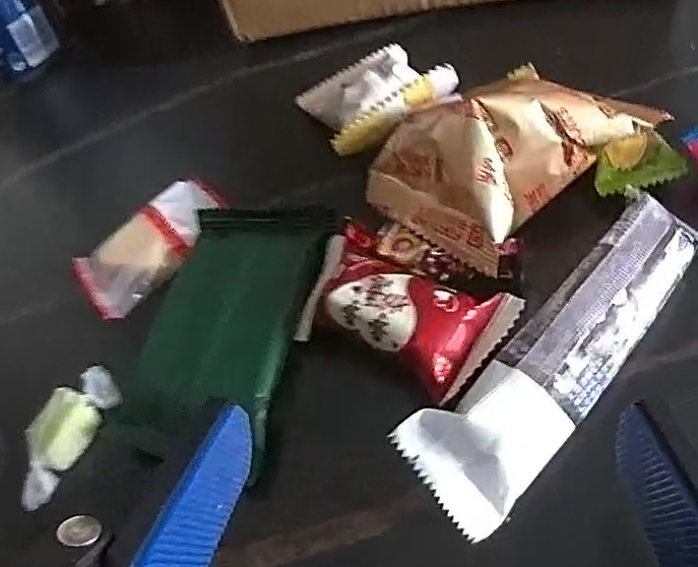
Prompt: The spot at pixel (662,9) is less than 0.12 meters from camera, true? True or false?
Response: false

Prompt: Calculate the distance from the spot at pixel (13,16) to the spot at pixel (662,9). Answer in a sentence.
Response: The real-world distance between the spot at pixel (13,16) and the spot at pixel (662,9) is approximately 40.3 centimeters.

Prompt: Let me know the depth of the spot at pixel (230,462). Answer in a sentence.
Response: The z-distance from the camera to the spot at pixel (230,462) is 11.1 centimeters.

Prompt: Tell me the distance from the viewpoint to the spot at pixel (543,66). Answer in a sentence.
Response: Relative to the camera, the spot at pixel (543,66) sits at a depth of 23.8 centimeters.

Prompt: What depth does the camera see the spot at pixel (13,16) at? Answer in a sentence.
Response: The camera sees the spot at pixel (13,16) at a depth of 36.0 centimeters.

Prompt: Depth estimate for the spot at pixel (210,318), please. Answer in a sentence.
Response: In this image, the depth of the spot at pixel (210,318) is roughly 19.2 centimeters.

